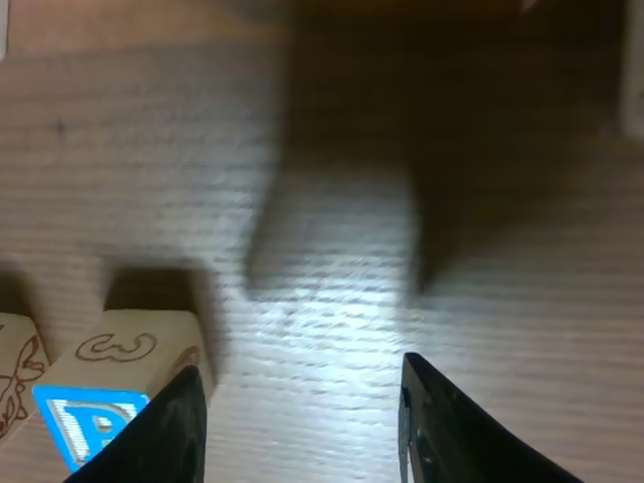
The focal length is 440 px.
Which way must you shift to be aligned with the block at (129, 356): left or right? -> Left.
